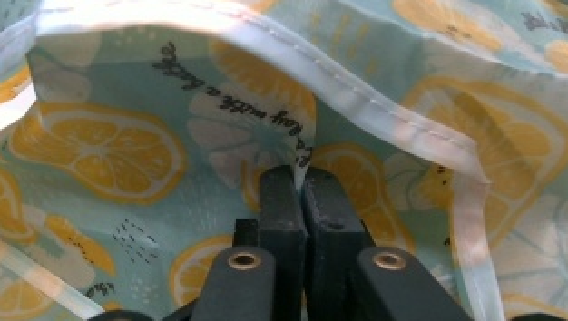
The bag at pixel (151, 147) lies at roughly 11 centimeters from the camera.
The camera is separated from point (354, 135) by 12 centimeters.
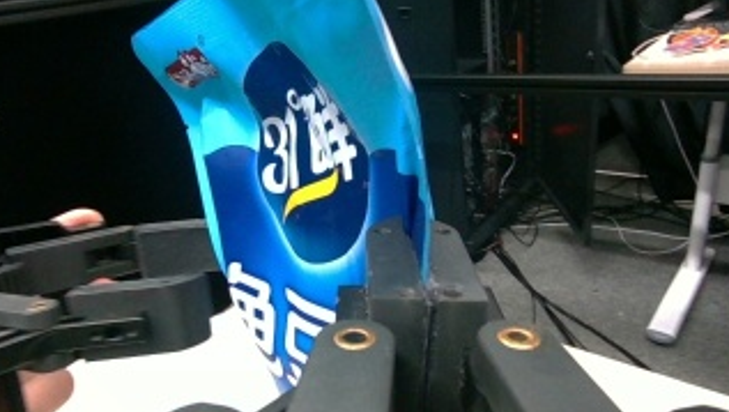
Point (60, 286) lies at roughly 21 centimeters from the camera.
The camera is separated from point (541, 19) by 178 centimeters.
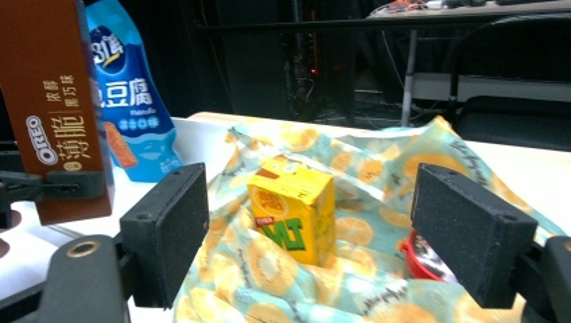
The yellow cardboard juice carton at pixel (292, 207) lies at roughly 23 centimeters from the camera.
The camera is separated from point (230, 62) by 160 centimeters.
